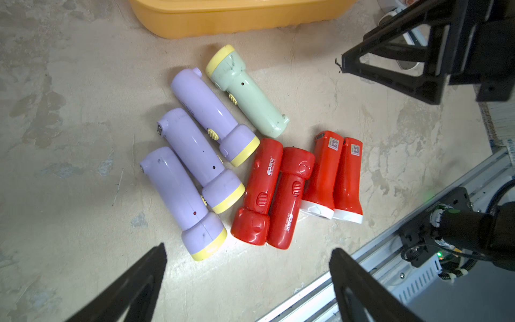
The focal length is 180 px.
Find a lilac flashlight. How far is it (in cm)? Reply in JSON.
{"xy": [235, 136], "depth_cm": 20.9}
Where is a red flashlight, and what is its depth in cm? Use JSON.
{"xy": [297, 162], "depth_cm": 22.7}
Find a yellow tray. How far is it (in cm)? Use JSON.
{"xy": [172, 18], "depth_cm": 17.9}
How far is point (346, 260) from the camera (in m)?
0.084
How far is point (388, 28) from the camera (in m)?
0.145
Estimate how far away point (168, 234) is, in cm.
21.6
